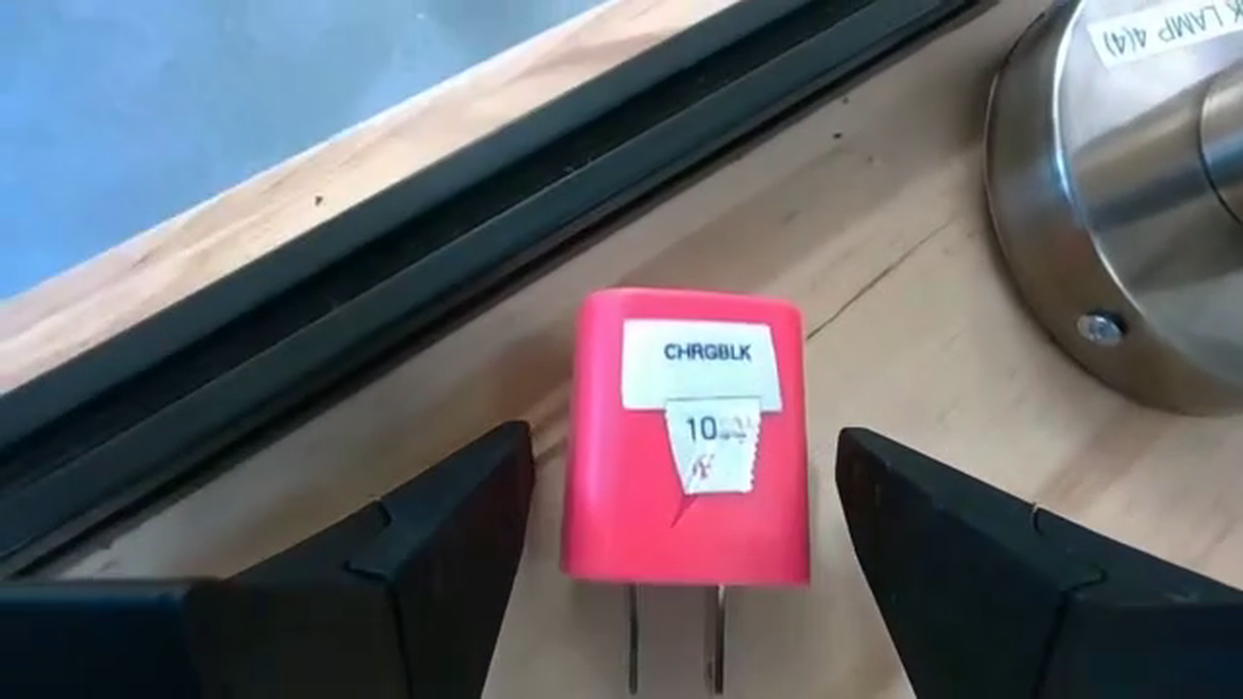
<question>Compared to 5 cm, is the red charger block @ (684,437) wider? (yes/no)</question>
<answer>No.</answer>
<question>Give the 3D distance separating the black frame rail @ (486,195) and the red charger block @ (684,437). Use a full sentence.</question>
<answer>A string stretched from the black frame rail @ (486,195) to the red charger block @ (684,437) would measure 5.0 cm.</answer>
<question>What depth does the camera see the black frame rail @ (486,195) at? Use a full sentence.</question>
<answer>The distance from the camera to the black frame rail @ (486,195) is 9.9 cm.</answer>
